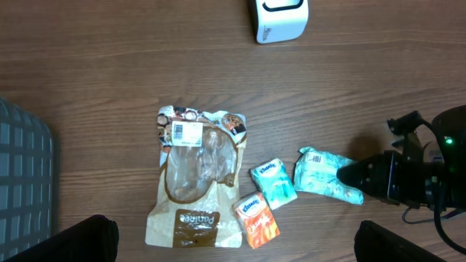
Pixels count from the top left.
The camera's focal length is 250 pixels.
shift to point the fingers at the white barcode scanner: right: 7.3 centimeters / up: 7.5 centimeters
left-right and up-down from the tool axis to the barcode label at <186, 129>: left: 8.0 centimeters / down: 9.2 centimeters
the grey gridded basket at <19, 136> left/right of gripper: left
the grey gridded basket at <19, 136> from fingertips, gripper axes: left: 26.7 centimeters / down: 5.9 centimeters / forward: 20.8 centimeters
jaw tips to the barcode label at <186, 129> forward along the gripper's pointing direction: 30.5 centimeters
